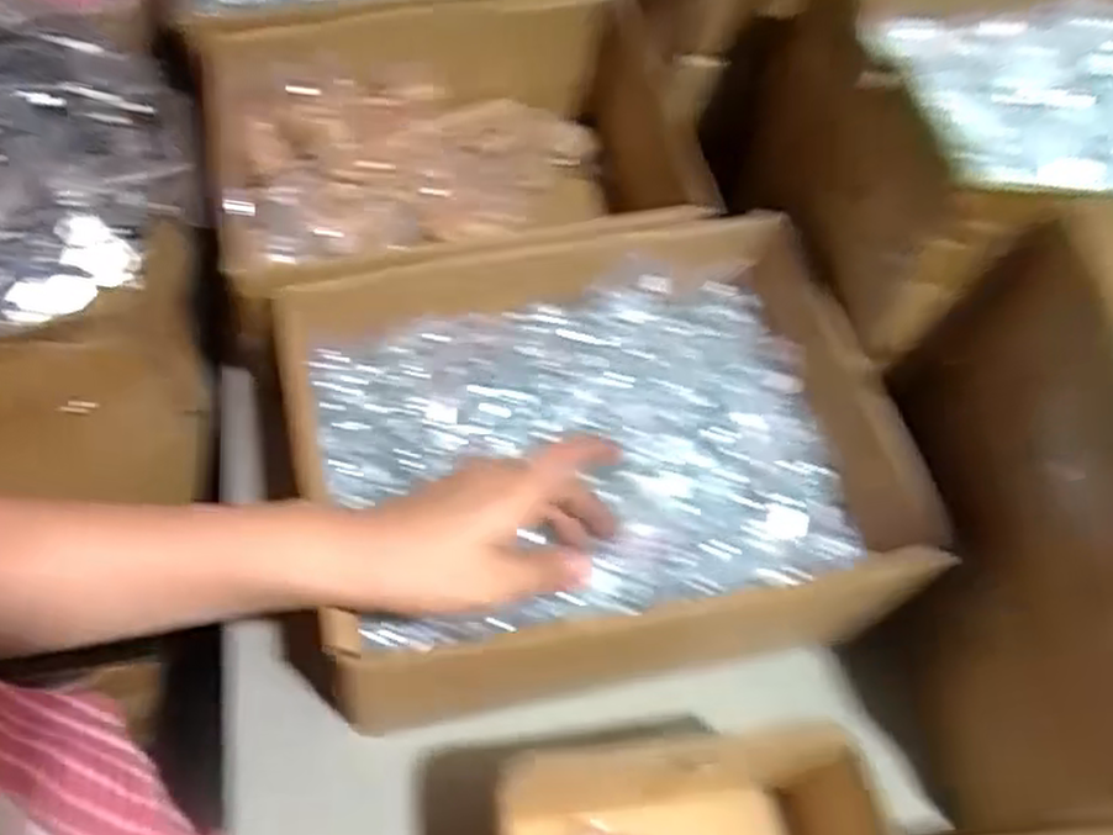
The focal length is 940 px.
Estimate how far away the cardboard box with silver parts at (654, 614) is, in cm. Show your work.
Endpoints: (290, 640), (940, 506)
Actual span: about 38.2 cm
Span in pixels = sqrt((940 - 290)^2 + (640 - 506)^2) = 664 px
Depth = focal length * actual span / span in pixels = 940 * 38.2 / 664 = 54.1 cm
